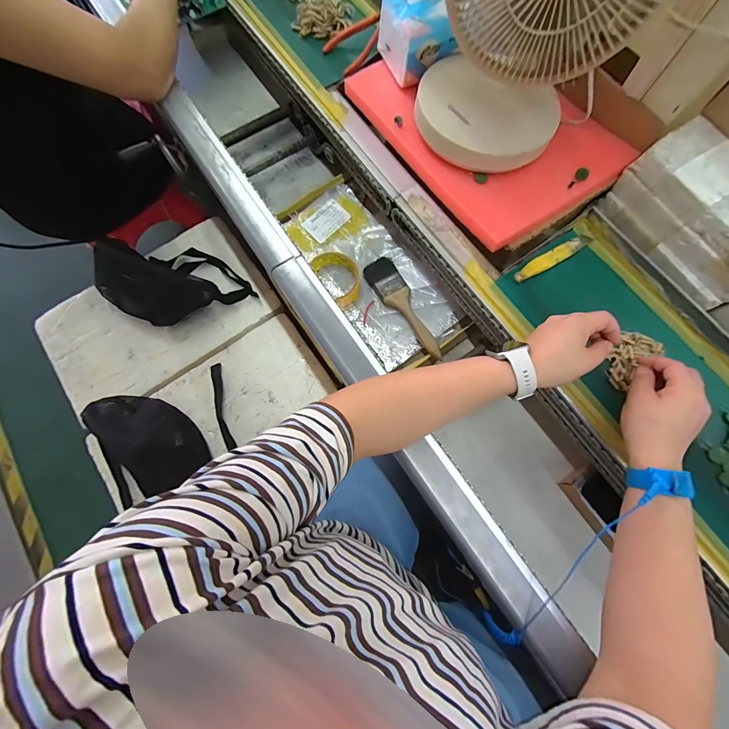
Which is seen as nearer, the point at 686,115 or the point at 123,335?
the point at 686,115

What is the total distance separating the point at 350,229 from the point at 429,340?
0.245m

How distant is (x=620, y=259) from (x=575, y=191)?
11.1 cm

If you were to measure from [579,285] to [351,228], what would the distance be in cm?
36.3

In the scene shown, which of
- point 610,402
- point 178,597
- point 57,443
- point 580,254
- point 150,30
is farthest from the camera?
point 57,443

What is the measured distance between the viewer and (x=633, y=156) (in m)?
0.461

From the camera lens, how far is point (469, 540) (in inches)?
14.63

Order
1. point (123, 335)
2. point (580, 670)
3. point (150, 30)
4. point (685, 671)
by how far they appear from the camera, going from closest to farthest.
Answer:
point (685, 671) → point (580, 670) → point (150, 30) → point (123, 335)

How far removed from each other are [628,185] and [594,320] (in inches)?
10.88

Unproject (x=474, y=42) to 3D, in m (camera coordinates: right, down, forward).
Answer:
(0.116, -0.342, 0.359)

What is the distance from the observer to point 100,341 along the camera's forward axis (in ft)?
2.220

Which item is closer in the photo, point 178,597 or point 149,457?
point 178,597

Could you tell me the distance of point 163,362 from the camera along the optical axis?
672 millimetres

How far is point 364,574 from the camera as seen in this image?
11.39 inches

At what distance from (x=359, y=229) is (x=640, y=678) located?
63.3 centimetres

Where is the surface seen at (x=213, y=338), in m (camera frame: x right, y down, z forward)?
(-0.310, -0.053, 0.693)

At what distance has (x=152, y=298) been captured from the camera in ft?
2.050

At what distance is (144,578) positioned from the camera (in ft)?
0.592

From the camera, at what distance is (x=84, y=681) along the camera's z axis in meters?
0.149

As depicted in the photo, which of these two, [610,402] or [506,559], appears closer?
[506,559]

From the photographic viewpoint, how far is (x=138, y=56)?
1.791 ft

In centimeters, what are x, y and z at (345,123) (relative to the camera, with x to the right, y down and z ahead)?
(-3.0, -37.9, 53.1)

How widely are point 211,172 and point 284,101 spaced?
0.819 feet
